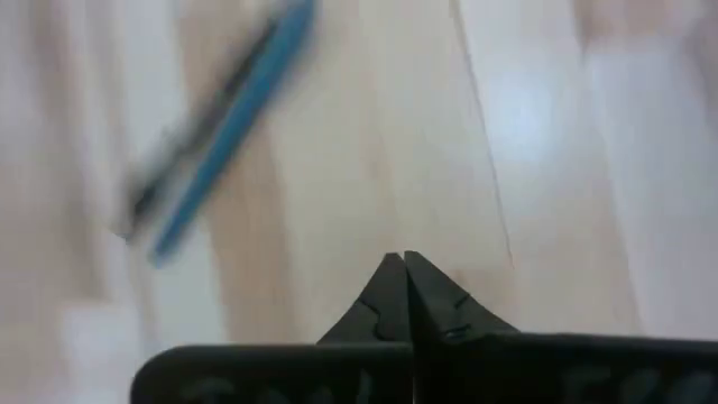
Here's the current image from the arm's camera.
[INFO] required lateral move for the blue pen: Left
[INFO] wrist image vertical delta from the gripper's centerline to the blue pen: Up by 5.9 centimeters
[INFO] fingertips to the blue pen along approach axis: 8.5 centimeters
